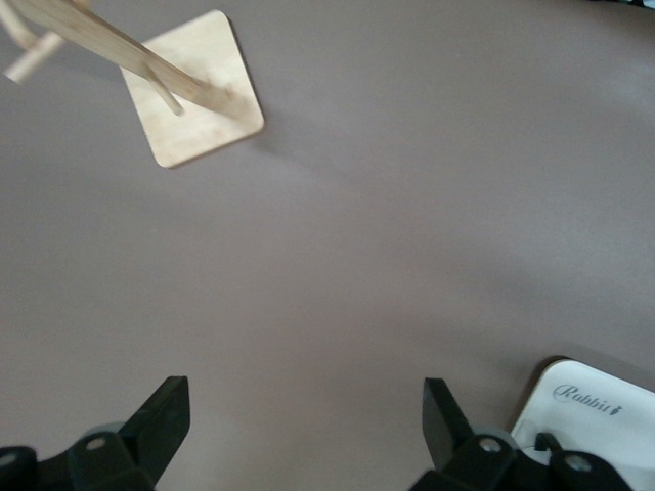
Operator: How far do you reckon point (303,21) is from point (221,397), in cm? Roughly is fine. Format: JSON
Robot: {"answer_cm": 53}
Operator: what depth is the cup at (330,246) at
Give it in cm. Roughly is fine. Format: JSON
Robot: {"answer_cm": null}
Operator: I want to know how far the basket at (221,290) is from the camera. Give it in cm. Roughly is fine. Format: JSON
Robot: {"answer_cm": null}
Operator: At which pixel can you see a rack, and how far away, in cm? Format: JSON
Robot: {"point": [194, 92], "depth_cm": 51}
